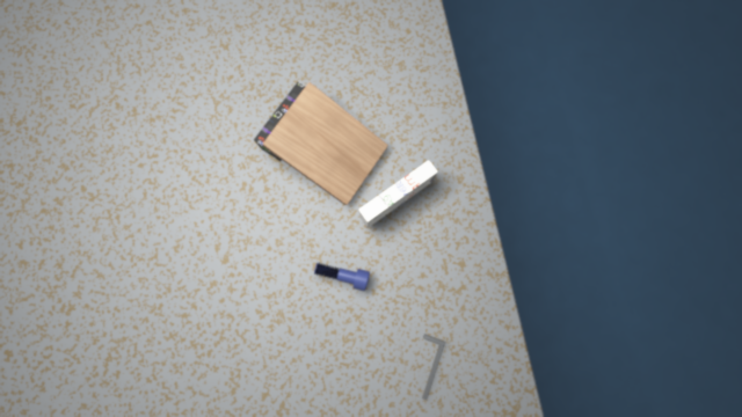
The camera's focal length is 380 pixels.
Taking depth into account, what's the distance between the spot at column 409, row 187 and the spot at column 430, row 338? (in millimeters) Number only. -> 183
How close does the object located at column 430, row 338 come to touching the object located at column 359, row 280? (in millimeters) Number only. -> 88
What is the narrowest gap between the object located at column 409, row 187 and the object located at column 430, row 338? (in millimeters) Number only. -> 145
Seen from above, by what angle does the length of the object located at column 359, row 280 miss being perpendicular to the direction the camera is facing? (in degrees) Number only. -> 14
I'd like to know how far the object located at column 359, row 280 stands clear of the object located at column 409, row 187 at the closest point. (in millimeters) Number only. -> 52
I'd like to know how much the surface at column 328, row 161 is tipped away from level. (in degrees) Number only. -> 20
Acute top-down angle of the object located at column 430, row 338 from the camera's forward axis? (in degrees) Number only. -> 17
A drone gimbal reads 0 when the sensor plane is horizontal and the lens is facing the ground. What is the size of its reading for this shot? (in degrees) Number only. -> 10
